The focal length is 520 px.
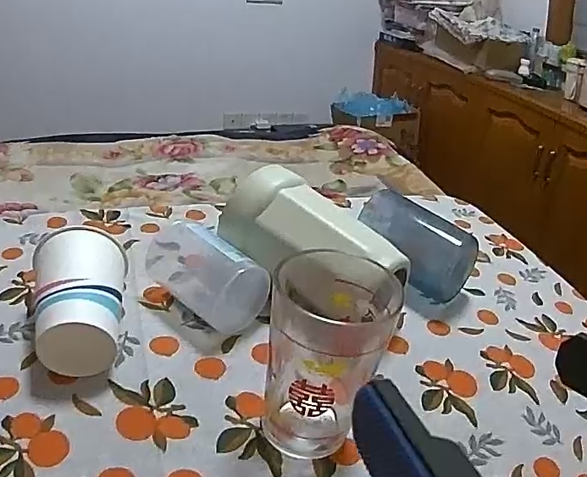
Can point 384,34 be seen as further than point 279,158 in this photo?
Yes

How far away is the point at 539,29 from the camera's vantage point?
1970 mm

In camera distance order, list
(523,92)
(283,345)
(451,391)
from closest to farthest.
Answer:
(283,345), (451,391), (523,92)

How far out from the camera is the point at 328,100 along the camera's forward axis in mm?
2529

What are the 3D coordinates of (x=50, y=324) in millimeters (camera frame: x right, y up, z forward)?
(-140, -50, 276)

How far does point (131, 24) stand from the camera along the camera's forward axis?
1.996 m

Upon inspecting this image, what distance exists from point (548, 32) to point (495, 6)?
30.9cm

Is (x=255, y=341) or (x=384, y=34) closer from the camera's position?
(x=255, y=341)

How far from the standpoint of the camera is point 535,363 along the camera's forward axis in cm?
38.0

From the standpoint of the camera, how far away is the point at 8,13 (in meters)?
1.758

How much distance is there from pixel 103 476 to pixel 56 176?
3.599 ft

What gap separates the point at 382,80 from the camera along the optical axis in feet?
8.115

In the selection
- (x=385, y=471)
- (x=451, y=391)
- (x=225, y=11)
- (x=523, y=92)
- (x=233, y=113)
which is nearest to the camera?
(x=385, y=471)

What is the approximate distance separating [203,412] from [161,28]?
2083 mm

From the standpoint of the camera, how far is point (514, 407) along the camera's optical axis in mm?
335

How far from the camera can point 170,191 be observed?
1.196 metres

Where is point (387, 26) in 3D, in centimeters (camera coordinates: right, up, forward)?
(50.2, 102.7, 240.2)

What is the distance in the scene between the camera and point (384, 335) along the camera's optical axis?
0.240 metres

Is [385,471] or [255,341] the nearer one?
[385,471]

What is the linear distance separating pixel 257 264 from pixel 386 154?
1.219 m

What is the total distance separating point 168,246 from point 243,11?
2057 millimetres

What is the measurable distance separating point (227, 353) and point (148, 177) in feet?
3.247

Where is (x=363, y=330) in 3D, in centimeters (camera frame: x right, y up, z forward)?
(3.2, -4.1, 22.9)
